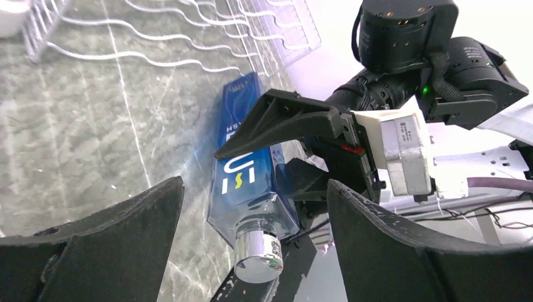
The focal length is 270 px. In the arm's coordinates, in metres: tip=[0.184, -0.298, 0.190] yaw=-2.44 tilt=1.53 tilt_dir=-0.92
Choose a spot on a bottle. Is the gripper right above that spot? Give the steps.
Bottle: pixel (245, 179)
Where the gripper would land: (109, 243)
Gap right in the image: about 0.039 m
Gap up in the image: about 0.037 m
Image right, in the arm's axes = (cos(yaw), sin(yaw)) = (cos(-2.44), sin(-2.44)) = (-0.764, -0.645)
Image up, in the arm's axes = (-sin(yaw), cos(yaw)) = (0.645, -0.764)
Move = gap right * image right + gap up * image up = 0.039 * (-0.764, -0.645) + 0.037 * (0.645, -0.764) = (-0.006, -0.053) m
Target = tip + move = (0.184, -0.298) + (-0.006, -0.053) = (0.178, -0.351) m
Length of the move = sqrt((-0.006)^2 + (-0.053)^2) = 0.053 m
Lined up (within 0.02 m)? 0.053 >= 0.02, so no
